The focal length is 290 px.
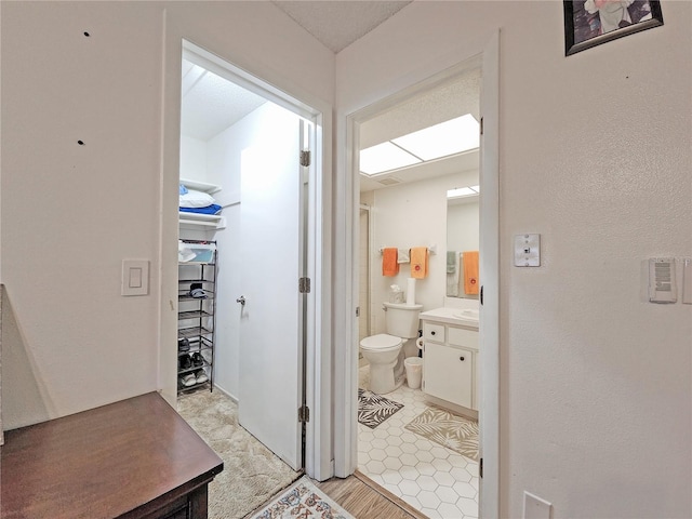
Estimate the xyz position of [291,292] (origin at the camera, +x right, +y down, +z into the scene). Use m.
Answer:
(-0.32, 0.19, 1.72)

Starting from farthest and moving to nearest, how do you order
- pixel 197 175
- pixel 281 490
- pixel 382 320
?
pixel 382 320 → pixel 197 175 → pixel 281 490

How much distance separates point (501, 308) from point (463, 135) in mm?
1654

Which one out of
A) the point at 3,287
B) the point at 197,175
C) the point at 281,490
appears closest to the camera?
the point at 3,287

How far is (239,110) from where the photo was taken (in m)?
2.36

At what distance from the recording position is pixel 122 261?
957 millimetres

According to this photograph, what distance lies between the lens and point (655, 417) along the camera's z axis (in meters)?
0.85

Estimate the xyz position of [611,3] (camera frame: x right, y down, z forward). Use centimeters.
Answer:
(84, -81, 93)

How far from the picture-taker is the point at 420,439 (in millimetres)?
2076

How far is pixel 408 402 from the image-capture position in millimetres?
2631

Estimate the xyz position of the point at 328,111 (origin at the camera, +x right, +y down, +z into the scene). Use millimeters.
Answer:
(-102, -841, 1673)

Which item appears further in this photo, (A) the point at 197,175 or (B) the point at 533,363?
(A) the point at 197,175

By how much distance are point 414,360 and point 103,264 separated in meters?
2.75

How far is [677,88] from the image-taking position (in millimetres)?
827

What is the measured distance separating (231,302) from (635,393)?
2.53 metres

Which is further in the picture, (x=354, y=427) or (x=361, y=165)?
(x=361, y=165)

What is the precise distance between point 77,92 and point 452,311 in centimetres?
280

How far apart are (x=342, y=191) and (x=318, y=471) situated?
1.56 m

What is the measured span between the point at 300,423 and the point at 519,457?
3.63 feet

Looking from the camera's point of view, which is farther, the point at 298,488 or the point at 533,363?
the point at 298,488

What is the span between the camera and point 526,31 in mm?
1076

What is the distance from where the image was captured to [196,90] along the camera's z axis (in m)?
2.09

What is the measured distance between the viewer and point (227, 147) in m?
2.70
